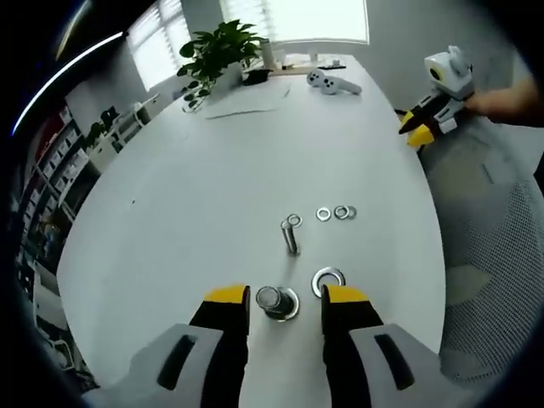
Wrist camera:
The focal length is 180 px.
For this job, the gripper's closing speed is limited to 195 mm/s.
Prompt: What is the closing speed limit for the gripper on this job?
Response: The gripper's closing speed is limited to 195 mm/s.

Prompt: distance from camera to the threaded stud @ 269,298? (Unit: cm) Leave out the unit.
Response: 11.7

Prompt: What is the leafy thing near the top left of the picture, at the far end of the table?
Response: A green plant

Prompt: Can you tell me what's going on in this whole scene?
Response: A gripper with yellow-tipped fingers is held over a white table, where bolts and metal washers are set out. A plant and some white handheld devices sit toward the far end by bright windows. On the right, a hand is near another white, black and yellow gripper.

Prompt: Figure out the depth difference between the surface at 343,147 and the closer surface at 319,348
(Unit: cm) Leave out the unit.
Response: 16.0

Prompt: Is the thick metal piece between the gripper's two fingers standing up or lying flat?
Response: Standing upright

